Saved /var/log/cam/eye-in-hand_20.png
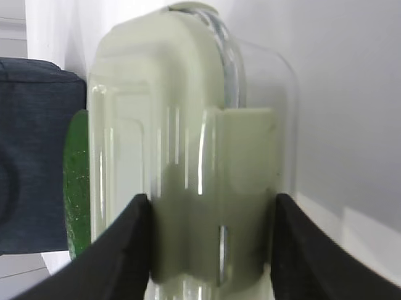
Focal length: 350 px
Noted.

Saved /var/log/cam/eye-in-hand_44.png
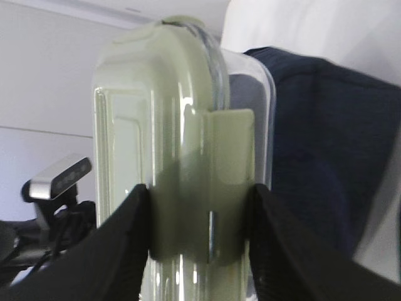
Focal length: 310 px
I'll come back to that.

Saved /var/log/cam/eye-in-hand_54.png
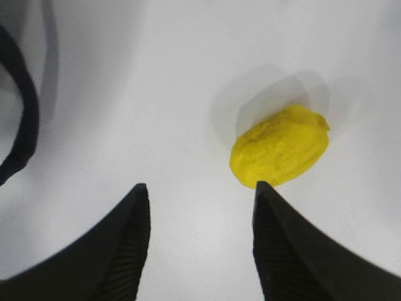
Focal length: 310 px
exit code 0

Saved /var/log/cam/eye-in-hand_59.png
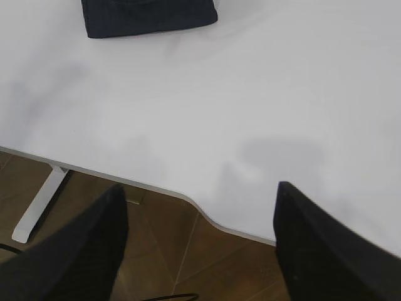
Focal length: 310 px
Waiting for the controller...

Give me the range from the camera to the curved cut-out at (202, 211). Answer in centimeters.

The camera is separated from the curved cut-out at (202, 211) by 36.2 centimeters.

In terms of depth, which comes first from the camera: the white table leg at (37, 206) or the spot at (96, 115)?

Out of the white table leg at (37, 206) and the spot at (96, 115), closest to the camera is the spot at (96, 115).

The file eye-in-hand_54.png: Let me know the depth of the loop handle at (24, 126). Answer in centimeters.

Measured from the camera, the loop handle at (24, 126) is 27.4 centimeters away.

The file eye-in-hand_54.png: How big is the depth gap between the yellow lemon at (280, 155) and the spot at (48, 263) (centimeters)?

The depth gap between the spot at (48, 263) and the farther yellow lemon at (280, 155) is 13.3 centimeters.

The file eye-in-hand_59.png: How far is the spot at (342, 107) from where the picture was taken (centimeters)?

From where the picture was taken, the spot at (342, 107) is about 43.7 centimeters away.

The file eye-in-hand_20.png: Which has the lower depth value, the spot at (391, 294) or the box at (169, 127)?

Measured from the camera, the closer of the spot at (391, 294) and the box at (169, 127) is the spot at (391, 294).

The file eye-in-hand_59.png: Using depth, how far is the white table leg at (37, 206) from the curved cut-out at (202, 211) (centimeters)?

The distance of the white table leg at (37, 206) from the curved cut-out at (202, 211) is about 97.3 centimeters.

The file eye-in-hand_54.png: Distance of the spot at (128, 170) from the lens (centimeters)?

The spot at (128, 170) is at a depth of 27.2 centimeters.

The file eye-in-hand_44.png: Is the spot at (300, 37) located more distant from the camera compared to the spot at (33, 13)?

no

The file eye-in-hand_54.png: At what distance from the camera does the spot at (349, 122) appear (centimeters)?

Looking through the camera, the spot at (349, 122) is about 23.2 centimeters away.

